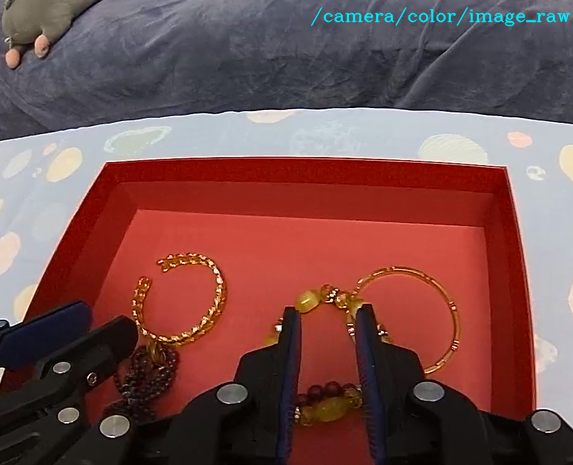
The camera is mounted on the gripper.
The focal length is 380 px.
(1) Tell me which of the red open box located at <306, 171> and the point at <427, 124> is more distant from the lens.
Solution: The point at <427, 124>
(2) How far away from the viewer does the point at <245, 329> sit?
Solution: 19.9cm
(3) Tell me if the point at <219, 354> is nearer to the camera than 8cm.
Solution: No
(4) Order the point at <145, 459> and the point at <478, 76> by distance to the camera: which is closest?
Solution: The point at <145, 459>
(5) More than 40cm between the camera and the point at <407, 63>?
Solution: Yes
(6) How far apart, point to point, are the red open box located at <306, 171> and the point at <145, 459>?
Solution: 16.2cm
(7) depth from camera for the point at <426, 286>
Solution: 19.0cm
